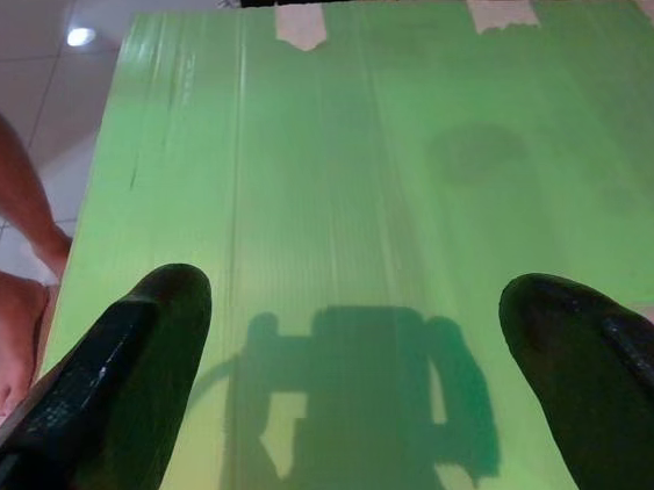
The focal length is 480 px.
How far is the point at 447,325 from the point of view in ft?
0.75

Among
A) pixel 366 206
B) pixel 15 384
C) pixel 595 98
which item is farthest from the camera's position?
pixel 15 384

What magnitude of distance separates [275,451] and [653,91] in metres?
0.33

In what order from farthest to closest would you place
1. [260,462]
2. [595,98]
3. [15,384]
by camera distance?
[15,384] > [595,98] > [260,462]

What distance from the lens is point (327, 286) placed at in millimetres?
242

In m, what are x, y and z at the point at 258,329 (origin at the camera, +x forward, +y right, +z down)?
(0.230, -0.033, 0.041)

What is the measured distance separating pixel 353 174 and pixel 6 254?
2.915ft

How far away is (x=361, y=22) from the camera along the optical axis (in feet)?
1.20

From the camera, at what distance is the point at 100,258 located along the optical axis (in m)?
0.25

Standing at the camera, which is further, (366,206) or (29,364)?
(29,364)

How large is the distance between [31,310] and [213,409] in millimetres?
710

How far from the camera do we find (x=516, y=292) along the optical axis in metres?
0.10

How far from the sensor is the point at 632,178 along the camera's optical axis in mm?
277

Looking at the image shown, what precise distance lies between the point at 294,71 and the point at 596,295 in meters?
0.29

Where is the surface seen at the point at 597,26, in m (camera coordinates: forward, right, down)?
(0.359, 0.205, -0.166)

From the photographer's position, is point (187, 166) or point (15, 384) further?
point (15, 384)

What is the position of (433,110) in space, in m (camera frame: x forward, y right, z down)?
(0.311, 0.070, -0.088)

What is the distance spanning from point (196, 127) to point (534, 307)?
26.6 cm

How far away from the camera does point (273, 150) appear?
29.5cm

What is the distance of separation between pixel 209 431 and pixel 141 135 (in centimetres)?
19.3

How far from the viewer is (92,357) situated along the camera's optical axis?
0.07m

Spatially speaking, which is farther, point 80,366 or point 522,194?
point 522,194

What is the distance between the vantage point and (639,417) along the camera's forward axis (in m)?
0.07
